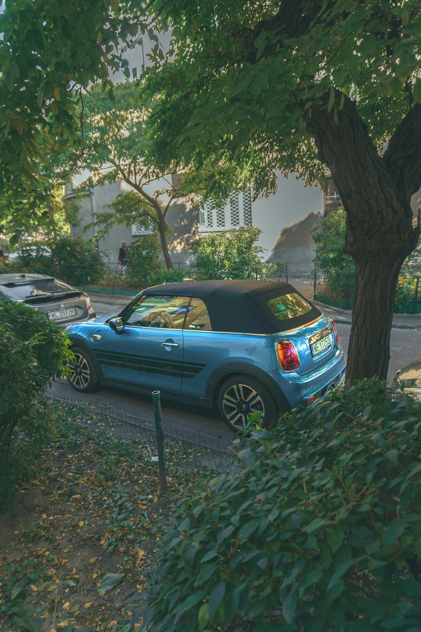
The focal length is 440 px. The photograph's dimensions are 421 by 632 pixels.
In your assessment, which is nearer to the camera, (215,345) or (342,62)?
(342,62)

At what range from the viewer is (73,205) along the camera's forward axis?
70.4 feet

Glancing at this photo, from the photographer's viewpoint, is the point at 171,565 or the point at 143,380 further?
the point at 143,380

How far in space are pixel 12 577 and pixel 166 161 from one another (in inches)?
301

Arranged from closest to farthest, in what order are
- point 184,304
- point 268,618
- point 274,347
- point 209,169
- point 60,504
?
point 268,618 < point 60,504 < point 274,347 < point 184,304 < point 209,169

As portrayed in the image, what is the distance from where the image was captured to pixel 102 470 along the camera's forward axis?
14.3 ft

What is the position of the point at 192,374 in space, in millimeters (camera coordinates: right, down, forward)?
(-220, 716, 5398)

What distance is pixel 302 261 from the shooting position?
20.1 m

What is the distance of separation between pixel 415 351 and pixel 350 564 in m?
8.44

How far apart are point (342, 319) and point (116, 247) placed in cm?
1702

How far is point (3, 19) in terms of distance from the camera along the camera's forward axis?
340 centimetres

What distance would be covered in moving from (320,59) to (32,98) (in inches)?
93.6

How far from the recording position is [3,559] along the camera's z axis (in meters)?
3.20

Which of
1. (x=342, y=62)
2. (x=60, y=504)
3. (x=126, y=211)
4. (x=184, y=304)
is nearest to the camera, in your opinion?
(x=342, y=62)

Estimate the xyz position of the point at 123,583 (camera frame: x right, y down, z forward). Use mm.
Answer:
(-586, 1790, 2947)

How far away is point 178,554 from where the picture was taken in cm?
151

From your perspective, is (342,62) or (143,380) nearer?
(342,62)

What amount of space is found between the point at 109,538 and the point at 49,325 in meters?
1.94

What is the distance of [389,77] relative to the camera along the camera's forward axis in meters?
2.76

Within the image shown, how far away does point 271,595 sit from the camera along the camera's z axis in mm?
1248

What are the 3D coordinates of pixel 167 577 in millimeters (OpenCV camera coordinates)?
(-156, 948, 1593)

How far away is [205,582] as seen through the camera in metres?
1.37

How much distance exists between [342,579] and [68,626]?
2.14 meters
